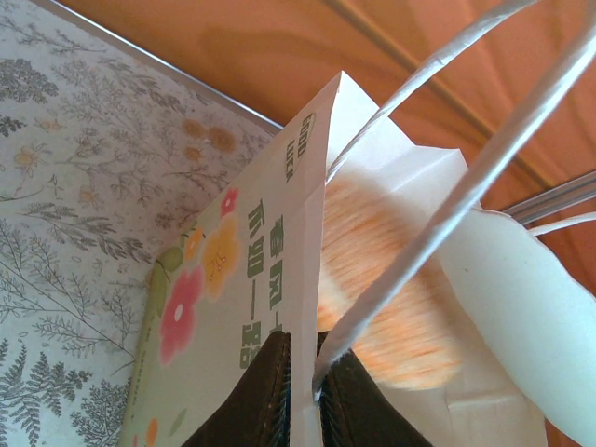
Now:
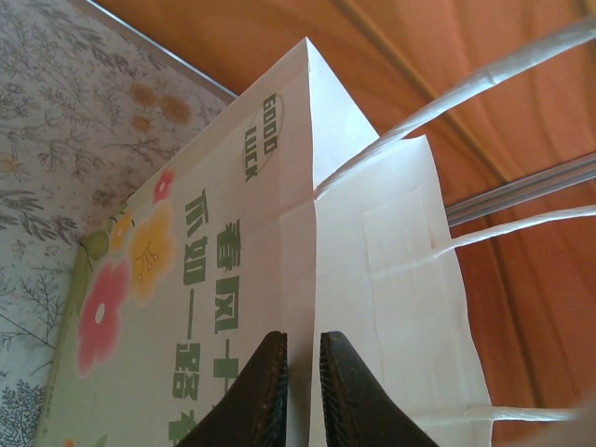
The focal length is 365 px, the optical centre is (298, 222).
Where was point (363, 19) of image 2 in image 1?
[389, 42]
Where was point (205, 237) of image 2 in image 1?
[262, 236]
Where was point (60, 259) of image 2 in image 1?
[130, 275]
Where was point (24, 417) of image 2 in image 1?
[107, 412]
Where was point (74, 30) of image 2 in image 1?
[135, 78]
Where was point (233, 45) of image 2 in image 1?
[270, 77]
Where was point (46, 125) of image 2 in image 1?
[115, 160]
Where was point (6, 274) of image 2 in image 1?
[88, 288]
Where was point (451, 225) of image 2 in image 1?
hidden
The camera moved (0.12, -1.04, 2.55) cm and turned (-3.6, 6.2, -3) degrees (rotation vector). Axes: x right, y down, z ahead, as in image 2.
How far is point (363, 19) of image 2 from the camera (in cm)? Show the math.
In image 1: (389, 42)
Lens distortion: small
Corrected for the turn = (389, 42) rotated by (3.6, -6.2, 3) degrees = (360, 21)
Parallax in x = 360 - 363 = -3 px, too small to triangulate
Estimated depth ~ 45.3 cm
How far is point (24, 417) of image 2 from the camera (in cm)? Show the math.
In image 1: (107, 412)
Lens distortion: small
Corrected for the turn = (107, 412) rotated by (3.6, -6.2, 3) degrees = (51, 384)
Parallax in y = 384 - 417 = -33 px
Pixels from centre = 384 - 222 = 162 px
Depth = (focal length * move down - pixels from centre * move ahead) / parallax = (365 * (-1.04) - 162 * 2.55) / (-33) = (-379.6 - 413.1) / (-33) = -792.7 / (-33) = 24.0 cm
